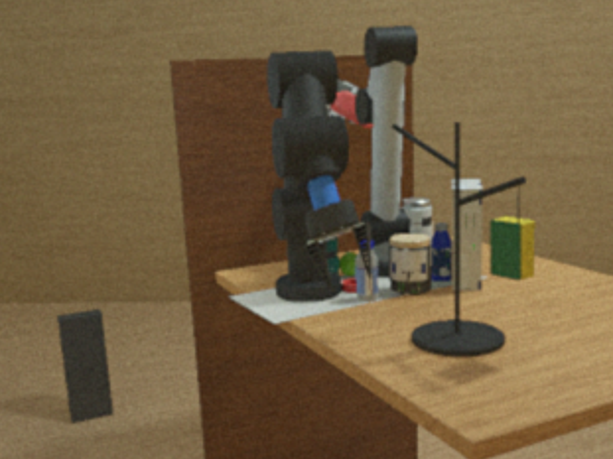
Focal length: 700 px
Seen from the camera, the box at pixel (x=470, y=235) lies at a depth of 146 centimeters.
The camera sees the sponge at pixel (x=513, y=249) at a depth of 106 centimeters.
In this image, the depth of the jar at pixel (x=410, y=264) is roughly 145 centimeters.
In this image, the depth of pixel (x=525, y=292) is roughly 146 centimeters.
When pixel (x=489, y=349) and pixel (x=296, y=290) are compared by distance to the camera, the closer is pixel (x=489, y=349).
Measured in 3D, the distance from the sponge at pixel (x=513, y=249) to the box at pixel (x=470, y=235) is 41 centimeters.
Comparing pixel (x=422, y=219) and pixel (x=458, y=298), the smaller distance from the camera belongs to pixel (x=458, y=298).
